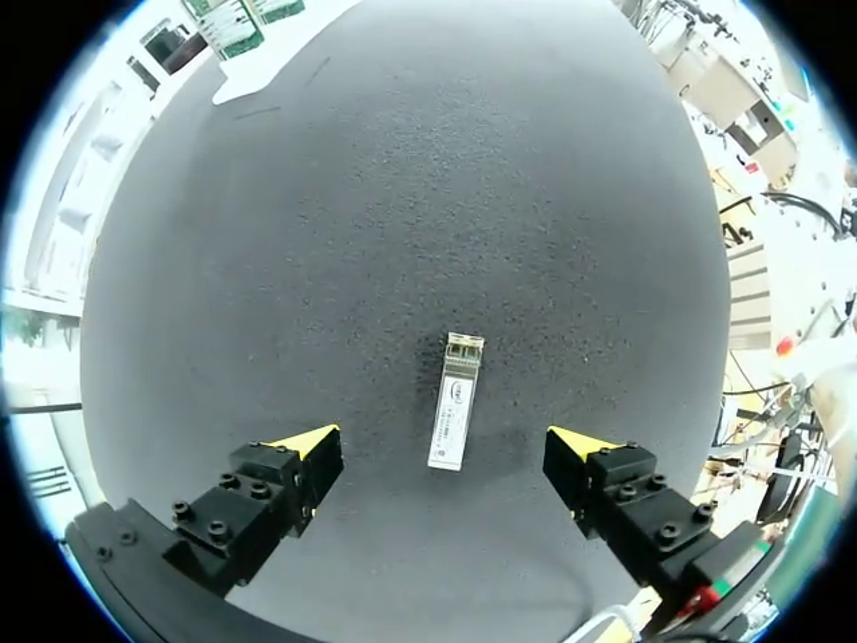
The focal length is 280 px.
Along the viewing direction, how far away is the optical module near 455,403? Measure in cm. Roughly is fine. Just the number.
11
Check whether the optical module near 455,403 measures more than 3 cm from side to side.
No.
